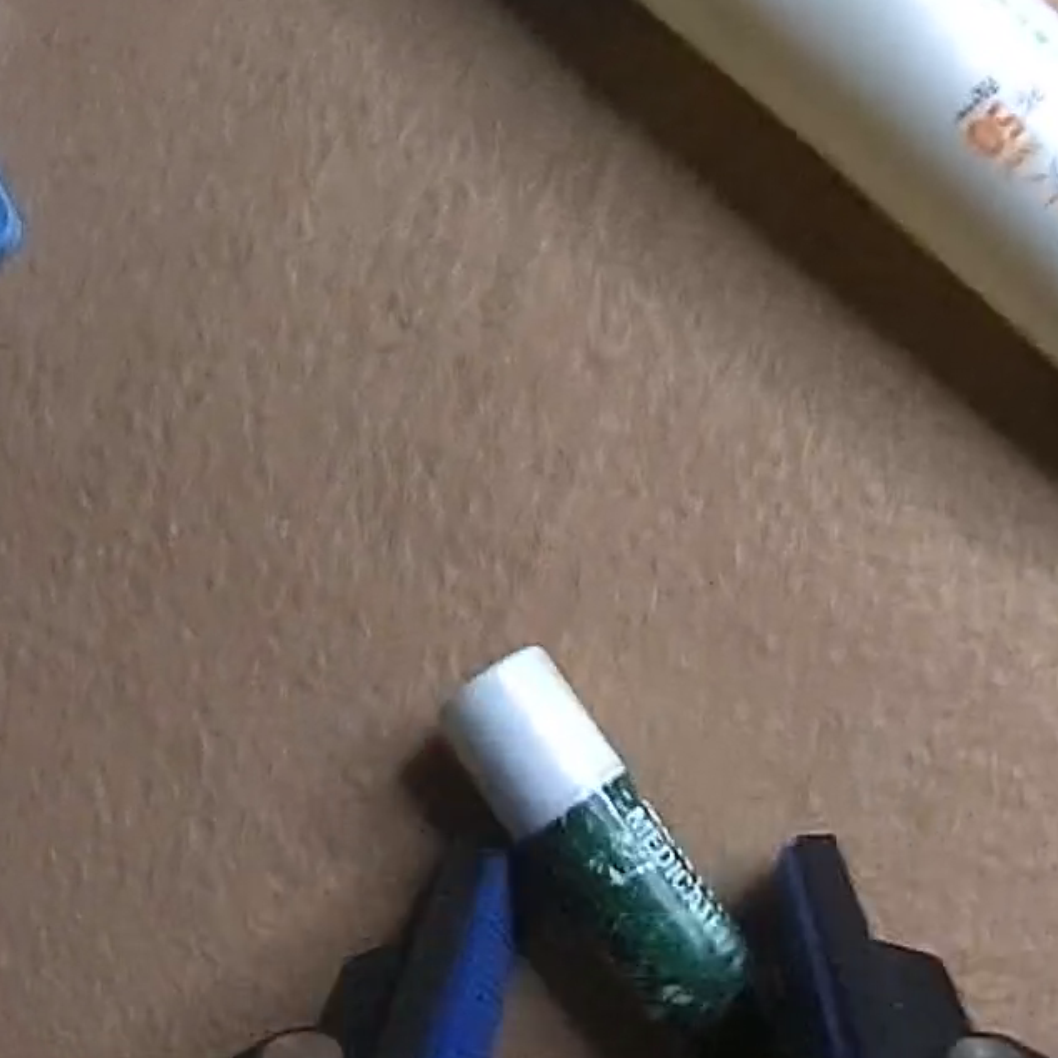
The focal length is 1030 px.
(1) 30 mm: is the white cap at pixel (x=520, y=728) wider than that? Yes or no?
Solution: No.
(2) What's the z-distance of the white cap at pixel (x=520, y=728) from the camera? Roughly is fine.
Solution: 5 in.
